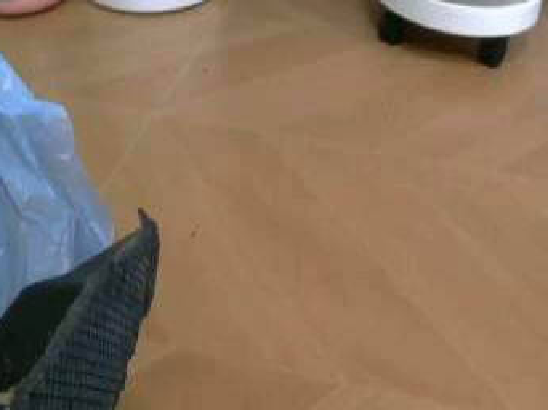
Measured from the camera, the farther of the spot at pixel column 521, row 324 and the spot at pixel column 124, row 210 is the spot at pixel column 124, row 210.
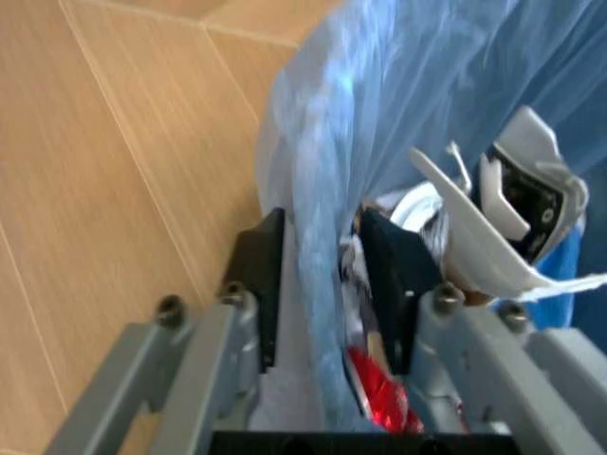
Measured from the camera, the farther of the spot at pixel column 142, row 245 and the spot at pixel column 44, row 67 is the spot at pixel column 44, row 67.
